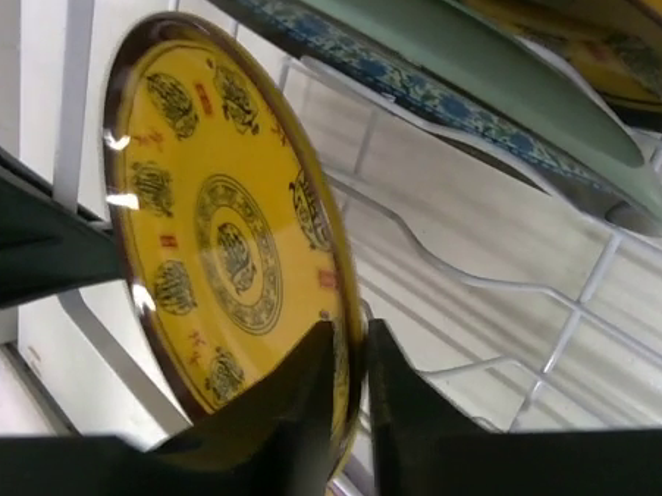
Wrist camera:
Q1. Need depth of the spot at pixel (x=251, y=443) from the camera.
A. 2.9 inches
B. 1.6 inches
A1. A

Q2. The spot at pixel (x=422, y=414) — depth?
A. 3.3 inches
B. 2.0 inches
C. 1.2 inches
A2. A

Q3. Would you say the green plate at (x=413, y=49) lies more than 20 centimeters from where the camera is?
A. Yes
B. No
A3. B

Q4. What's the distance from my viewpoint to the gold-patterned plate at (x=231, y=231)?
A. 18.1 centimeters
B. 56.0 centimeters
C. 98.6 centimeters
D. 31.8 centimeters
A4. A

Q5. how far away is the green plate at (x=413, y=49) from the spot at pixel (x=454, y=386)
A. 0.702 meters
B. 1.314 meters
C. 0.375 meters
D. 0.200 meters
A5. D

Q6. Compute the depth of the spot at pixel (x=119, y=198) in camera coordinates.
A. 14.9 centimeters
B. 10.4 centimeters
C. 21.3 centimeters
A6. C

